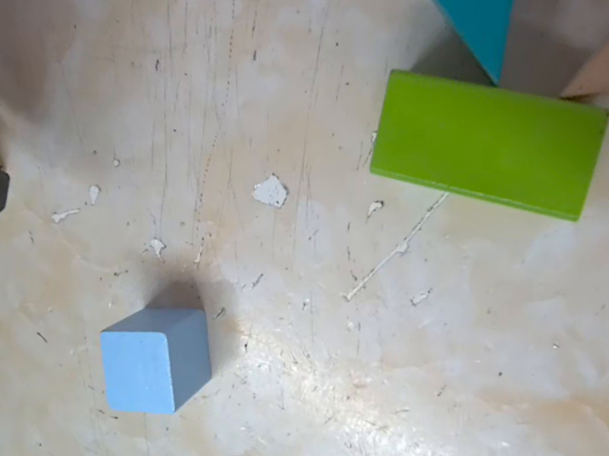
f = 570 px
[request] If I want to set a napkin beside the light blue cube located at 154,348 on the side away from the green brick located at 500,146, which side of the light blue cube located at 154,348 is that in the image, left or right?
A) left
B) right
[reply] A)
[request] In standard image pixel coordinates, would the check x(the light blue cube located at 154,348) > x(the green brick located at 500,146) pass?
A) yes
B) no
[reply] B)
